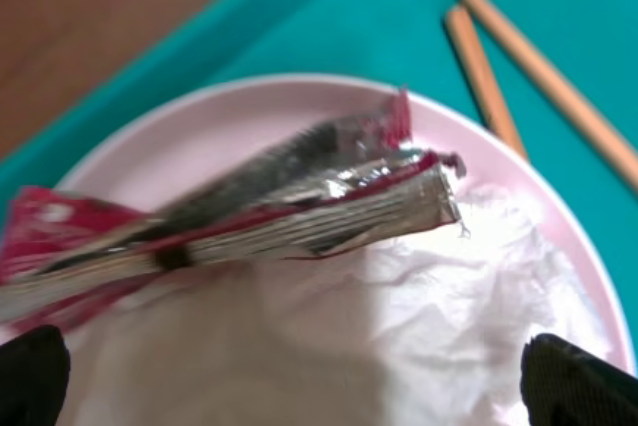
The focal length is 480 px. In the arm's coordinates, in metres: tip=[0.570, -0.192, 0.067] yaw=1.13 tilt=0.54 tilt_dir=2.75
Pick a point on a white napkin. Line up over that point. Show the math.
White napkin: at (349, 350)
Where the gripper would land: (299, 305)
Error right in the picture ≈ 0.016 m
Error up in the picture ≈ -0.012 m
Picture right, in the arm's axes = (cos(yaw), sin(yaw)) = (cos(1.13), sin(1.13)) = (0.427, 0.904)
Picture up, in the arm's axes = (-sin(yaw), cos(yaw)) = (-0.904, 0.427)
Move = error right * picture right + error up * picture up = 0.016 * (0.427, 0.904) + (-0.012) * (-0.904, 0.427) = (0.018, 0.009) m
Target = tip + move = (0.570, -0.192) + (0.018, 0.009) = (0.588, -0.183) m
Length of the move = sqrt(0.018^2 + 0.009^2) = 0.02012 m
Lined up before moving (within 0.02 m)? 0.02012 >= 0.02, so no
